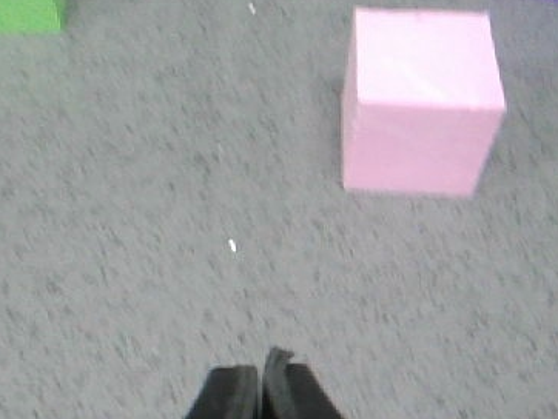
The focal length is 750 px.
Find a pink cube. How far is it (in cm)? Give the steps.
Position in the image: (423, 93)
Endpoints: (420, 193), (428, 12)
Span in the image = sqrt((428 - 420)^2 + (193 - 12)^2) = 181 px
Real span ≈ 8.4 cm
Distance = focal length * real span / span in the image = 750 * 8.4 / 181 = 34.8 cm
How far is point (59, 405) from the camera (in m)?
0.30
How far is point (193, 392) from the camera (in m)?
0.31
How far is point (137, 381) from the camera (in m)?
0.31
